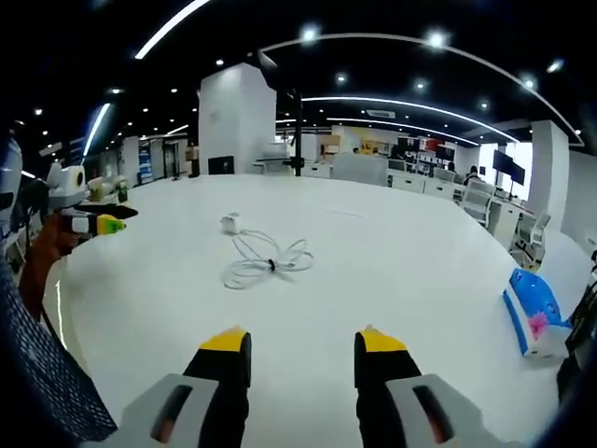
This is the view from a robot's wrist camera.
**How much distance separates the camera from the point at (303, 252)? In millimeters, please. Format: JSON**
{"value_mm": 318}

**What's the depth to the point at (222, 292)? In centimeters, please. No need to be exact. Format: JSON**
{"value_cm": 22}

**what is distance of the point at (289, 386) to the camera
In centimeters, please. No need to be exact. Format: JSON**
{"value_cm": 12}

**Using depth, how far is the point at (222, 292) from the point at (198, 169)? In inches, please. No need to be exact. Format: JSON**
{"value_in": 147}

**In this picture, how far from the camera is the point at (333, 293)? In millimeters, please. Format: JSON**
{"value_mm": 225}

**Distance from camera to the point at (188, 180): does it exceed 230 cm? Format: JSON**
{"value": false}

